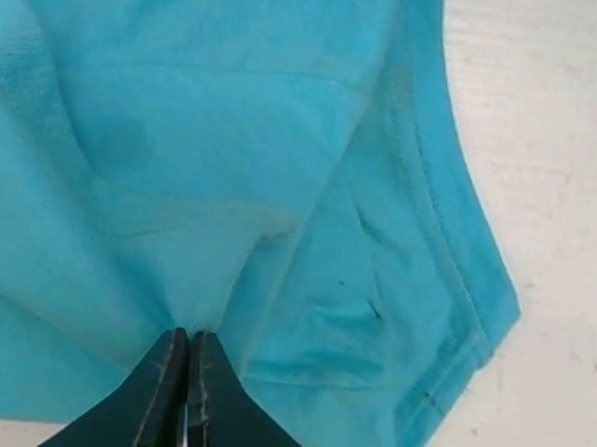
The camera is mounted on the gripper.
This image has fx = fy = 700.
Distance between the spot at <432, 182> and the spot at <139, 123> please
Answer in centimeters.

11 cm

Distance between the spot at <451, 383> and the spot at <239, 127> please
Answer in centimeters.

13 cm

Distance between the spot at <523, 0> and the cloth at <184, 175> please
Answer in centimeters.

13 cm

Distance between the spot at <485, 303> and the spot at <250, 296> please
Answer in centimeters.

9 cm

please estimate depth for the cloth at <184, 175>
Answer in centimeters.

24 cm

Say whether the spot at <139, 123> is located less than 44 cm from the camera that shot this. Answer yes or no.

yes

